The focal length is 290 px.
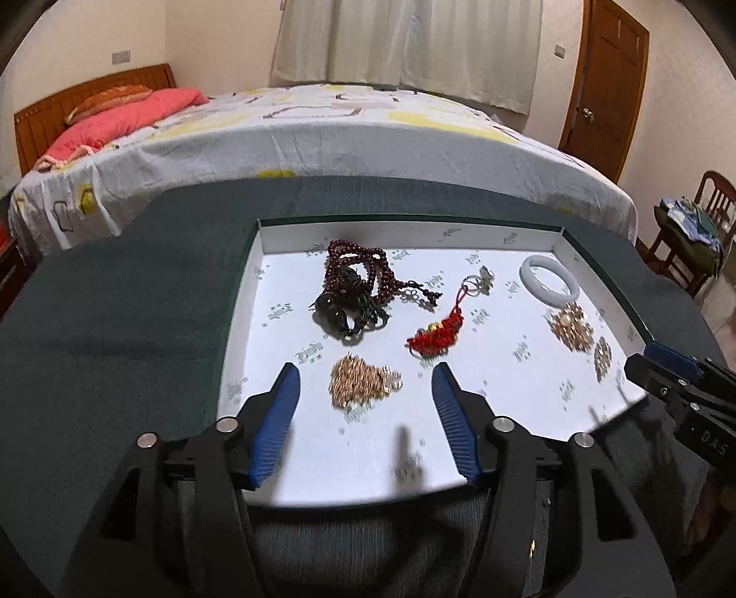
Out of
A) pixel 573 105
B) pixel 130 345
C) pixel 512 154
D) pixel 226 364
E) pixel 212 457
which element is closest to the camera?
pixel 212 457

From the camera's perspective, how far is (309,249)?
9.79 inches

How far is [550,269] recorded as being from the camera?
0.865ft

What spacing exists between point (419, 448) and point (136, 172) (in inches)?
27.16

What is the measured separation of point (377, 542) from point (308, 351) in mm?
121

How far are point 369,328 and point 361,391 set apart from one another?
50mm

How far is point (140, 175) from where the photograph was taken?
1.388 ft

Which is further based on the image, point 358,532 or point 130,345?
point 130,345

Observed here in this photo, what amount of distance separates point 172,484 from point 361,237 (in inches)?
8.95

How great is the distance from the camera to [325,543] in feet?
0.322

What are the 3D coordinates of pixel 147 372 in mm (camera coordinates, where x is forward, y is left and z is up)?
(149, 151, -51)

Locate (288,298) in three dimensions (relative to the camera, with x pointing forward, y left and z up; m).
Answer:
(0.208, 0.059, 0.000)

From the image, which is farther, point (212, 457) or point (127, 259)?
point (127, 259)

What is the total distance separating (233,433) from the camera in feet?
0.229

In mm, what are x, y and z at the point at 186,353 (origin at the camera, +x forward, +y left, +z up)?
(165, 123, -37)

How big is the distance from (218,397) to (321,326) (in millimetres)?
88

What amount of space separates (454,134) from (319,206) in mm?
274

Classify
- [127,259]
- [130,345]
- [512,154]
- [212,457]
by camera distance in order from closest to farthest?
[212,457] → [130,345] → [127,259] → [512,154]

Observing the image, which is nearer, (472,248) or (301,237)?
(301,237)

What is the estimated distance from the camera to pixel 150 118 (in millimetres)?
738

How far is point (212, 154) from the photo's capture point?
42.7 cm

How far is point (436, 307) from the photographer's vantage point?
21.4cm

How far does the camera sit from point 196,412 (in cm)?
13.8
